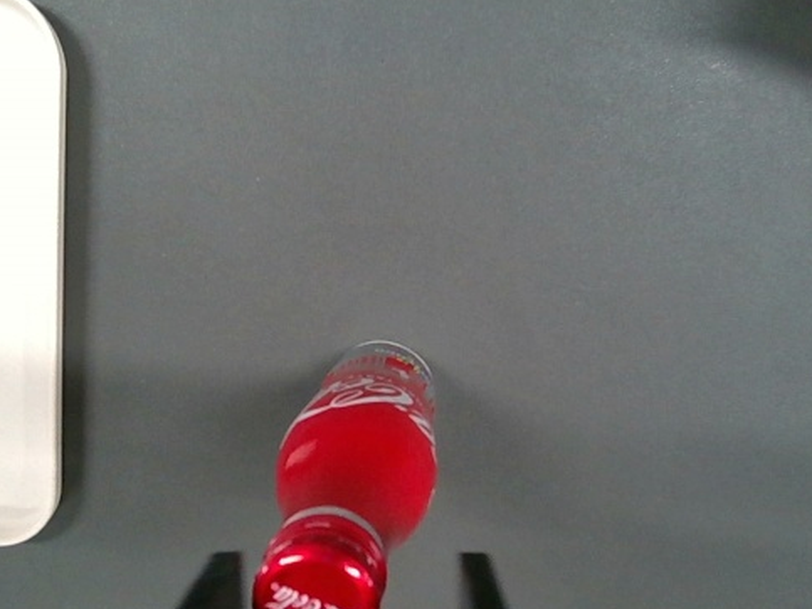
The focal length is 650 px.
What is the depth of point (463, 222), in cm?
30.1
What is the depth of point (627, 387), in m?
0.312
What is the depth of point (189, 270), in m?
0.312
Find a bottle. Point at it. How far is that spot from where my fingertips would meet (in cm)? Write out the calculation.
Where the fingertips would meet: at (342, 583), depth ≈ 15.5 cm
Bottle: at (358, 465), depth ≈ 18.3 cm
Ahead = object depth - fingertip depth = 18.3 - 15.5 = 2.8 cm
Right of the fingertips ≈ 0.3 cm
Down from the fingertips ≈ -2.4 cm
Straight-line distance = √(ahead² + right² + down²) = √(2.8² + 0.3² + (-2.4)²) = 3.7 cm
